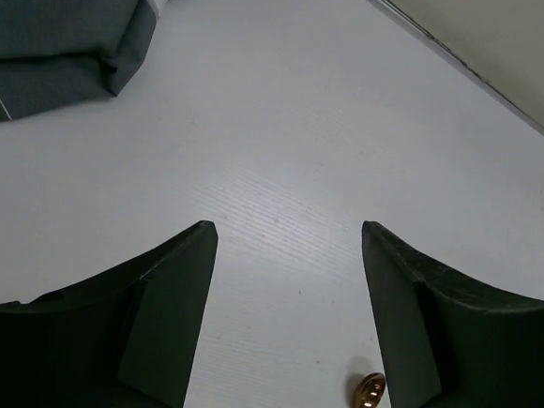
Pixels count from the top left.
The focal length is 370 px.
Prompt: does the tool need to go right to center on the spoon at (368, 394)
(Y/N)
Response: Y

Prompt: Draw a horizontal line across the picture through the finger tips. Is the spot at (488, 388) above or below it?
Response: below

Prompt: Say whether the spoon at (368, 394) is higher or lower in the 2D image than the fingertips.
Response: lower

